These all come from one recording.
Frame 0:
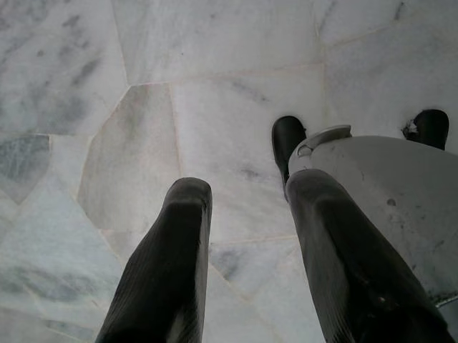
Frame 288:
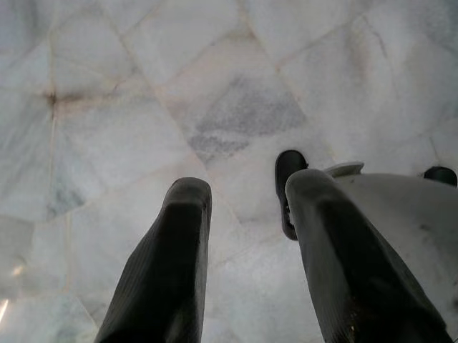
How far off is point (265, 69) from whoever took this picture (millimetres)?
616 millimeters.
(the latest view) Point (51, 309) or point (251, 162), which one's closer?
Point (251, 162).
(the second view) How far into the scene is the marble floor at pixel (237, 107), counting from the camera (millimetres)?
632 millimeters.
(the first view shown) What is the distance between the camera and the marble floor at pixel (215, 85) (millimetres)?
587 millimeters.
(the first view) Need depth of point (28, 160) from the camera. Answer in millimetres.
653 millimeters.
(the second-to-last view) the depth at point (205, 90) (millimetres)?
591 millimeters.
